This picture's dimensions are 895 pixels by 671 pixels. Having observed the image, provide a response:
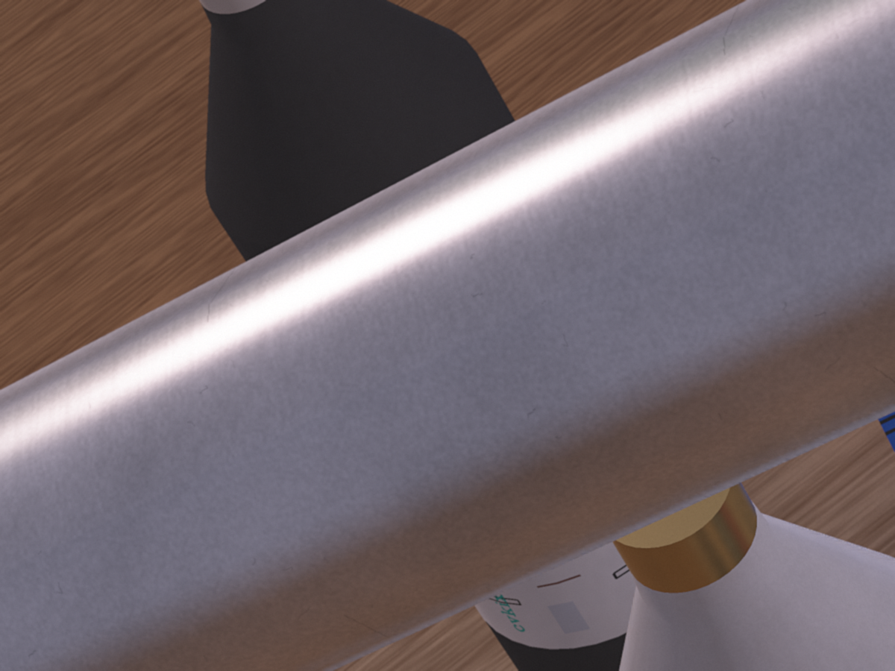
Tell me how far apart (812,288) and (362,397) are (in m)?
0.070

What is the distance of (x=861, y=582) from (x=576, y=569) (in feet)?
0.998

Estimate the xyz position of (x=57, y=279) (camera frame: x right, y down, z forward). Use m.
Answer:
(-0.282, -0.040, 2.470)

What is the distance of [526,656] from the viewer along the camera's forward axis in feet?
3.576

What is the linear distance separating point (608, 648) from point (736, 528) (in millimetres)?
361

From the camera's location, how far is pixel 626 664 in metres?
0.756

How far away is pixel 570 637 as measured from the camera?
1068mm

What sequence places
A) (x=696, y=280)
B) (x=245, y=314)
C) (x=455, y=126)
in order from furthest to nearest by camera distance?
1. (x=455, y=126)
2. (x=245, y=314)
3. (x=696, y=280)

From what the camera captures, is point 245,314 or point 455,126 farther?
point 455,126

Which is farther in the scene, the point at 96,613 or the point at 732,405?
the point at 96,613

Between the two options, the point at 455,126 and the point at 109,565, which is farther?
the point at 455,126

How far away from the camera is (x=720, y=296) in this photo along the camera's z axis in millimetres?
484

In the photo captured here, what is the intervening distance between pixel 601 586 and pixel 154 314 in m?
0.523

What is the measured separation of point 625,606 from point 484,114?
18.5cm

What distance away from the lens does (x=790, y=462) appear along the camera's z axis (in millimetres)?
1142

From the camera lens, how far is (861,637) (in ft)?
2.418

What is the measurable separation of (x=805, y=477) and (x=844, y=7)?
0.663 meters

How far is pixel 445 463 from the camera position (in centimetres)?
50.3

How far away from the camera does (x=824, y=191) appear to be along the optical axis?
47.6cm

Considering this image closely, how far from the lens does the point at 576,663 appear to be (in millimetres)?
1079

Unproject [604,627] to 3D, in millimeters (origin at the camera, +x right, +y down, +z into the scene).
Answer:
(49, 91, 1065)

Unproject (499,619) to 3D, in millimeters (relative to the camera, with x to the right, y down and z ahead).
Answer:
(16, 90, 1078)

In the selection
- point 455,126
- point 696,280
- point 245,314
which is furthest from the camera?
point 455,126
